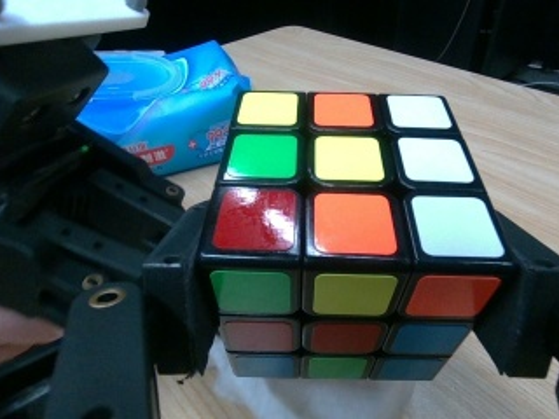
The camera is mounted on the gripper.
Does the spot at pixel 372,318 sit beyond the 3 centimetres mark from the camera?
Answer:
Yes.
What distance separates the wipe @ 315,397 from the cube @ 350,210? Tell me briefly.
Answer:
Somewhere around 9.2 centimetres.
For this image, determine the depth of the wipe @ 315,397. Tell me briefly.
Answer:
Its depth is about 13.8 centimetres.
